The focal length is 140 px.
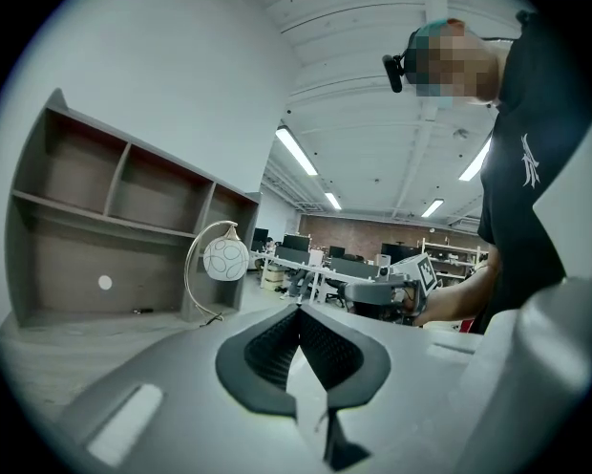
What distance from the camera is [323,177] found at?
137.30 inches

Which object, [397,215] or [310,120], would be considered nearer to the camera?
[310,120]

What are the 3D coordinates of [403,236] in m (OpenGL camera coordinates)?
(3.394, 0.006, -3.938)

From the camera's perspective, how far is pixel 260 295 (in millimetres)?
2707

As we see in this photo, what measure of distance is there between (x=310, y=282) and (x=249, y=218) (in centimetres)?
293.3

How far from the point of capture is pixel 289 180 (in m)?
3.672

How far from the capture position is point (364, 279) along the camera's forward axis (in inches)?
86.14

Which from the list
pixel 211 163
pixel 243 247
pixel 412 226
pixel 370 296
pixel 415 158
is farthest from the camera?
pixel 412 226

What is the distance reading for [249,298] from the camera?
246.2 cm

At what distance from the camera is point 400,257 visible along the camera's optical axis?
3.926 meters

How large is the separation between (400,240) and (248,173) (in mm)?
4827

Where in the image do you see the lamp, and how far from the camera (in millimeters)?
[218,265], 349 millimeters

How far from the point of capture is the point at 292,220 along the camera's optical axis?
5443mm

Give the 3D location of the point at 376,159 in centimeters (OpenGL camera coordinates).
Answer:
(148.8, 144.0, -226.2)

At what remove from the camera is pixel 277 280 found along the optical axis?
3.212 m

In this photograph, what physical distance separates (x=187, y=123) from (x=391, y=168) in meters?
3.180

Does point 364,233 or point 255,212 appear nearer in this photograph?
point 255,212

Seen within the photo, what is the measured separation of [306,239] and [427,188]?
3.094 metres
